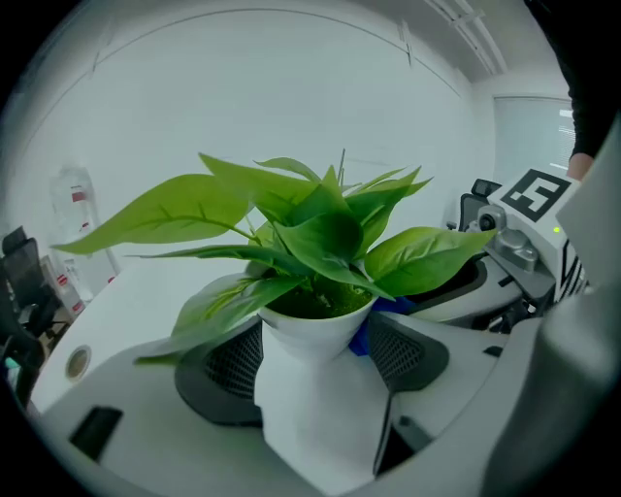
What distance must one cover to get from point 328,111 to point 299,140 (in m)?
0.261

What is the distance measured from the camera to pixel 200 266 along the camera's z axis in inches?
23.22

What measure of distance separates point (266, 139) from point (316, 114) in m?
0.327

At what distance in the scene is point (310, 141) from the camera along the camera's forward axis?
0.735 meters

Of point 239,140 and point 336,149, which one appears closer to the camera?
point 239,140

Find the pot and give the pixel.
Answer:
(312, 337)

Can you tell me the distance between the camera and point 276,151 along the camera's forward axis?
716 millimetres

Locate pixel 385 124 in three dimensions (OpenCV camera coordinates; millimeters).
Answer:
(505, -843, 776)

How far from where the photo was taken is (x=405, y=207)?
101.2cm

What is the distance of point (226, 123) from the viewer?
1.892ft

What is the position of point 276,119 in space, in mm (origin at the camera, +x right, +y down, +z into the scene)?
(-197, -689, 637)

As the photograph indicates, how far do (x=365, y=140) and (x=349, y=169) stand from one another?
0.751 feet

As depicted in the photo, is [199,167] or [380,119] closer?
[199,167]

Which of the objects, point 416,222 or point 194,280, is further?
point 416,222

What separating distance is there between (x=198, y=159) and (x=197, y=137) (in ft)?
0.416

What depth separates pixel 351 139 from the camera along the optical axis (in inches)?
30.61

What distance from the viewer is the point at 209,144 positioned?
23.55 inches

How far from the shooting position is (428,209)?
43.38 inches
